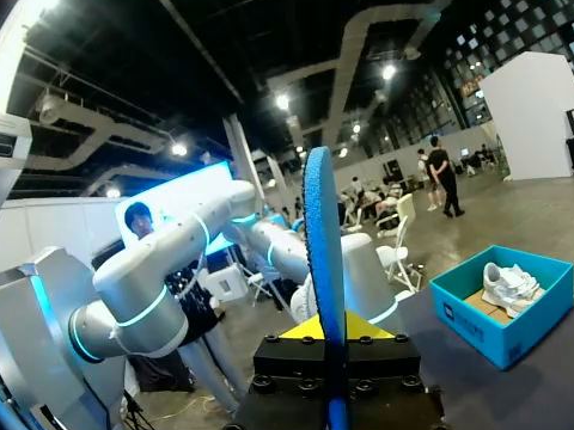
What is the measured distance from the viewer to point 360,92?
249.14 inches

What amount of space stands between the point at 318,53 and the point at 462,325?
5.710 m

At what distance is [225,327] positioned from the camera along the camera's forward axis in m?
3.564

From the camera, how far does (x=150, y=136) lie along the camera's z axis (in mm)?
4773

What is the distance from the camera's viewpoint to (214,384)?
53.87 inches

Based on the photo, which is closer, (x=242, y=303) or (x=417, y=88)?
(x=242, y=303)

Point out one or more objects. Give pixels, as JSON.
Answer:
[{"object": "insole", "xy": [324, 271]}]

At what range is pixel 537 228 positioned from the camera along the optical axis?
1927 mm

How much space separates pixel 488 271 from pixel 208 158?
622.3 centimetres

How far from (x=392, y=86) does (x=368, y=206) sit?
371.7 cm

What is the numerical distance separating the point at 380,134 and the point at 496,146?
337.8cm

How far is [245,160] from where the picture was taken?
5.775 metres

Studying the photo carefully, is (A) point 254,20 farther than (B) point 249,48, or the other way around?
(B) point 249,48

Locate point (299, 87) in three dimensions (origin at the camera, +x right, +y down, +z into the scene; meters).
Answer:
(0.194, -3.188, 5.758)

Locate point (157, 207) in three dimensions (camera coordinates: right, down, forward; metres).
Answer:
(-1.038, -0.064, 1.809)

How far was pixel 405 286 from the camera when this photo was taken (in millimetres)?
2509

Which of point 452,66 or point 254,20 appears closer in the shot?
point 254,20

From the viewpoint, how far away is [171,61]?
3.520 m
